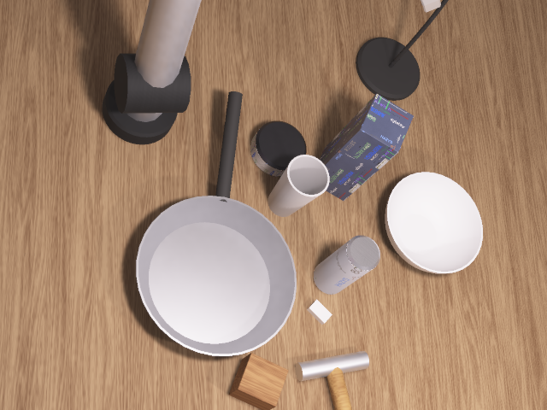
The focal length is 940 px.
Distance of the hammer seen at (334, 374) from camera < 2 ft?
A: No
B: Yes
Answer:
A
the depth at the pan seen at (217, 266)?
A: 5 ft
B: 1 ft
C: 2 ft
D: 9 ft
Answer:
A
Judging by depth only, is the spot at pixel (384, 70) nearer to the viewer than the block seen at (258, 382)?
A: Yes
B: No
Answer:
B
What's the depth of the bowl seen at (433, 223) in this frame?
A: 3 ft
B: 5 ft
Answer:
B
What distance separates the spot at pixel (461, 240) from the camera? Measure in feet. No need to be exact.
Answer:
5 ft
Is the spot at pixel (410, 74) further away from the camera than the spot at pixel (214, 224)?
A: No
B: Yes
Answer:
B
